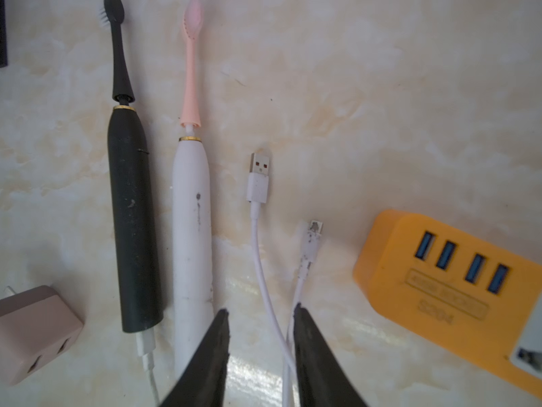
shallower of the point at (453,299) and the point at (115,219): point at (453,299)
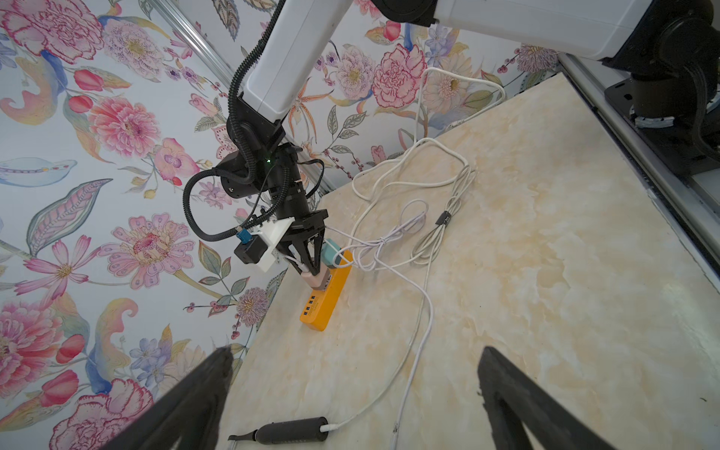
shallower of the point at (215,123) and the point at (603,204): point at (603,204)
